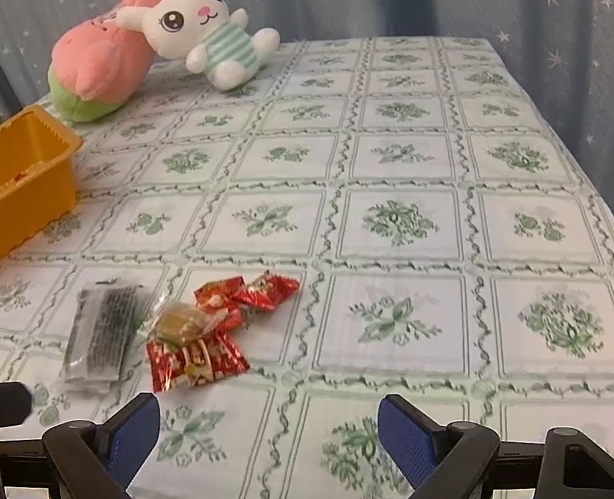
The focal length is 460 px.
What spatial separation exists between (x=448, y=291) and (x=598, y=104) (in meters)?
0.609

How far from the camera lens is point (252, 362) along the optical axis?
0.254 metres

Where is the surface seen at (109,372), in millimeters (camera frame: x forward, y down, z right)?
(243, 69, -113)

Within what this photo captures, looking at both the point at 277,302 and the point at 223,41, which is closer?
the point at 277,302

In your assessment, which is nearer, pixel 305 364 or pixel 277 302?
pixel 305 364

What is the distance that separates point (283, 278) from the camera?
0.931 feet

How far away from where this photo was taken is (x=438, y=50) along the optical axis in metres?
0.588

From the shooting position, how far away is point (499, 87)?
469 millimetres

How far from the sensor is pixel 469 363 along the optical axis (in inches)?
9.15

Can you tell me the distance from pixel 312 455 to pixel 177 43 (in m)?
0.493

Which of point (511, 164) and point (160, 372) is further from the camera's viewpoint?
point (511, 164)

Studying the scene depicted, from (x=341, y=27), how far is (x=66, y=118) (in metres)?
0.436

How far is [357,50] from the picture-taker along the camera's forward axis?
0.629 metres

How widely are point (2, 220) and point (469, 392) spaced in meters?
0.390

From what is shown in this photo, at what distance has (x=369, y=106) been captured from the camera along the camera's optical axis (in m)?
0.467

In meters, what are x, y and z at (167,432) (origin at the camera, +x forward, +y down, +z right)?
(0.225, 0.096, -0.073)

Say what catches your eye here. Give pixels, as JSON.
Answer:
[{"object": "transparent wrapper", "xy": [180, 324]}]

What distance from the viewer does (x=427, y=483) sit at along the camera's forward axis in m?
0.070
